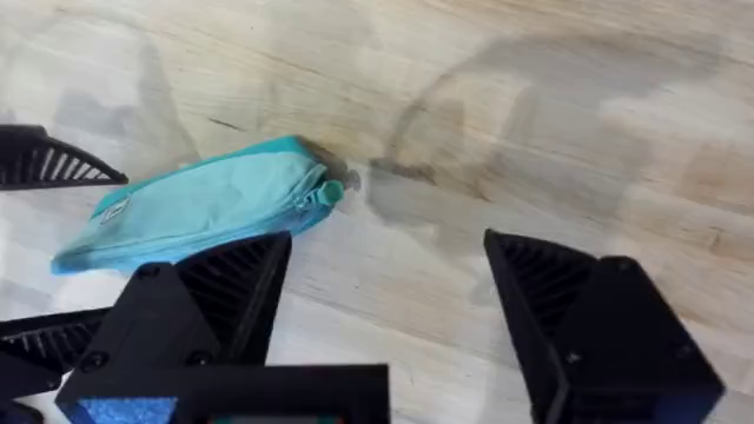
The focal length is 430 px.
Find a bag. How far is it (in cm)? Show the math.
Pixel: (255, 192)
Opposite edges: (78, 238), (325, 176)
Size in the image = sqrt((325 - 78)^2 + (238 - 176)^2) = 255 px
Physical size: about 19.9 cm
Depth = focal length * physical size / size in the image = 430 * 19.9 / 255 = 33.6 cm
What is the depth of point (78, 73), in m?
0.39
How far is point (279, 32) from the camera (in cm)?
35.0
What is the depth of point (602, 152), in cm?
32.8
